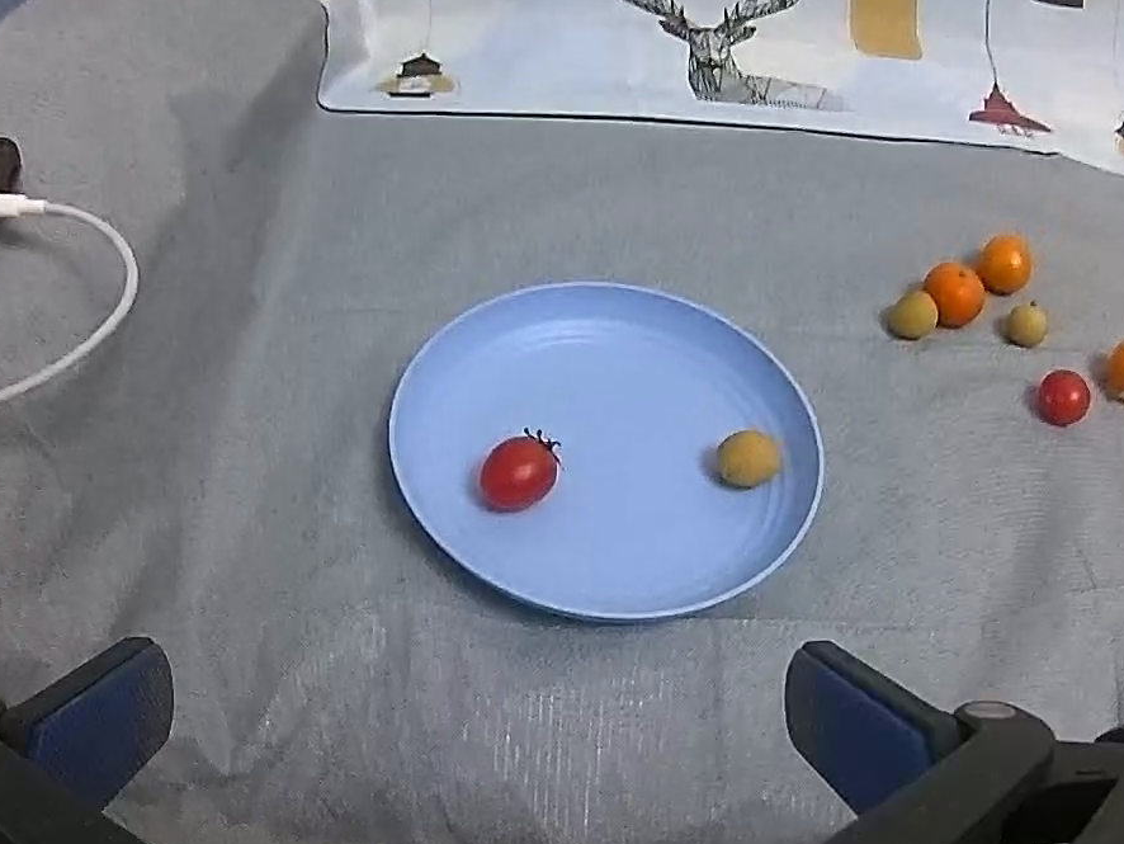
- the blue plate at (636, 377) physical width: 19.6 cm
- nearer item, the blue plate at (636, 377) vs the grey cloth at (382, 732): The grey cloth
